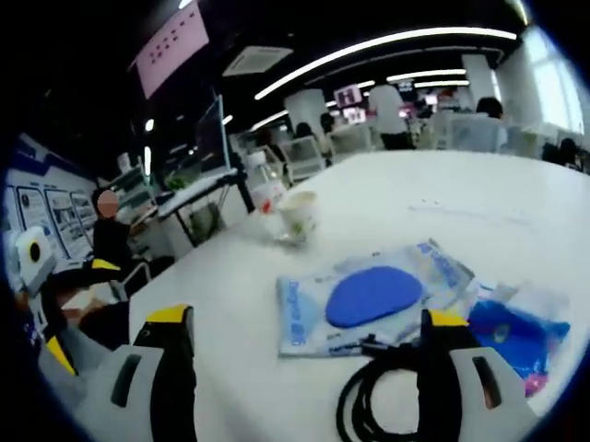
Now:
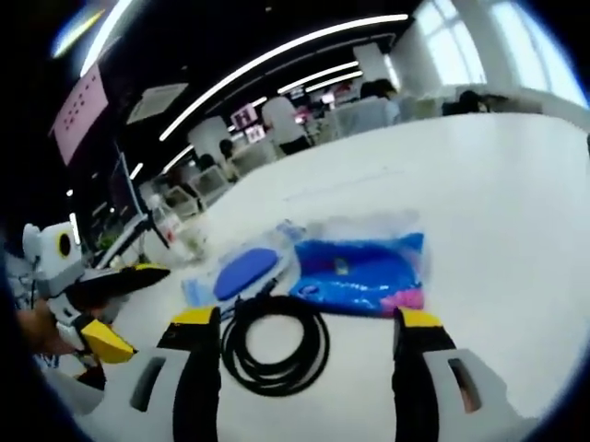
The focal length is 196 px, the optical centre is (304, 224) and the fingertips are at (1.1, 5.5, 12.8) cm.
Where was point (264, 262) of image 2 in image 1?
[405, 294]
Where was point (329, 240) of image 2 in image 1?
[509, 306]
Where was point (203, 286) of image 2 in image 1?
[307, 295]
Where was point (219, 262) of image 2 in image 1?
[336, 269]
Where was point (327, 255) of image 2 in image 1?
[500, 320]
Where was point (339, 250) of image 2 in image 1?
[512, 318]
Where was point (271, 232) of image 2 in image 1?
[415, 252]
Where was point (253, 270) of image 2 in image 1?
[389, 299]
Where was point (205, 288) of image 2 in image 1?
[310, 299]
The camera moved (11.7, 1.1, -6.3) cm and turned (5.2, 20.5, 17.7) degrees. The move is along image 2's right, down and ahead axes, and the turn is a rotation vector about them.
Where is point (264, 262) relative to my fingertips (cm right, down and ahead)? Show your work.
Same point in image 1: (405, 294)
Lens distortion: too large to triangulate
Depth ≈ 26.8 cm
Right of the camera ≈ -5.6 cm
Down from the camera ≈ 5.4 cm
Offset = (right, down, depth) − fingertips = (-5.6, 5.4, 26.8) − (1.1, 5.5, 12.8) = (-6.7, -0.1, 14.0) cm
Between the fingers? no
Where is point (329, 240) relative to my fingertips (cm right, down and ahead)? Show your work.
Same point in image 1: (509, 306)
Lens distortion: too large to triangulate
Depth ≈ 19.1 cm
Right of the camera = (x − centre x) × depth ÷ focal length = (329 − 304) × 19.1 ÷ 196 = 2.4 cm
Down from the camera = (y − centre y) × depth ÷ focal length = (240 − 224) × 19.1 ÷ 196 = 1.6 cm
Offset = (right, down, depth) − fingertips = (2.4, 1.6, 19.1) − (1.1, 5.5, 12.8) = (1.3, -3.9, 6.3) cm
Between the fingers? no
